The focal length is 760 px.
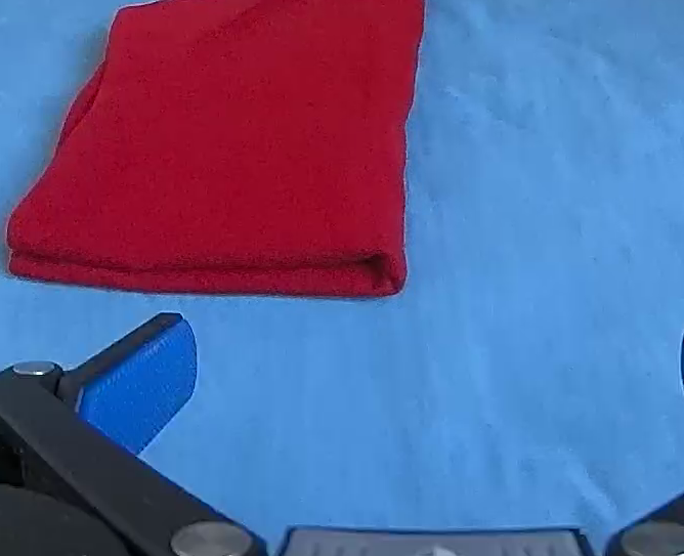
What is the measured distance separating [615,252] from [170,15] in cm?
35.7

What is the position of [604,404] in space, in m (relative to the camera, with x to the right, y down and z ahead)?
(0.122, 0.063, 0.340)

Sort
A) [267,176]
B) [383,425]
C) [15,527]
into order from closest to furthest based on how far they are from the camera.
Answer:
1. [15,527]
2. [383,425]
3. [267,176]

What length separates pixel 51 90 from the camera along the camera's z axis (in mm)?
533

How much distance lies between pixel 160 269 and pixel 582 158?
25.6 cm

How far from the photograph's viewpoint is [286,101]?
0.475 meters

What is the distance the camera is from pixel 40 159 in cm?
48.4

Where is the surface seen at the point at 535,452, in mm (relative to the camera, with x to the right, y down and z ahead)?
(85, 81, 331)

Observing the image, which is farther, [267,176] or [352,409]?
[267,176]

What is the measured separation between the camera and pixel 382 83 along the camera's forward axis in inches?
18.63

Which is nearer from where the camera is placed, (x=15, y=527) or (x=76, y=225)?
(x=15, y=527)

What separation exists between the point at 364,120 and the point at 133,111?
0.500 feet

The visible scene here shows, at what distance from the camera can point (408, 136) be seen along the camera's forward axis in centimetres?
46.3

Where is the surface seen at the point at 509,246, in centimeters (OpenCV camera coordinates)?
(9.1, -1.7, 40.5)

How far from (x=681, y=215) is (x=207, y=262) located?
26.7 cm

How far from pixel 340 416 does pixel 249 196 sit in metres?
0.142

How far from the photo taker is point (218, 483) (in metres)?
0.338

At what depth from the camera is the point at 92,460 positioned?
0.254ft

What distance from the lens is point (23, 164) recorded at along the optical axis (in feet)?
1.589

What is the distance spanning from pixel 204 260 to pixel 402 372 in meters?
0.122

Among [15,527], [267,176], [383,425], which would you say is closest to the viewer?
[15,527]

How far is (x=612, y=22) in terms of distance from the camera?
52.0 centimetres

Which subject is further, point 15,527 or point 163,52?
point 163,52
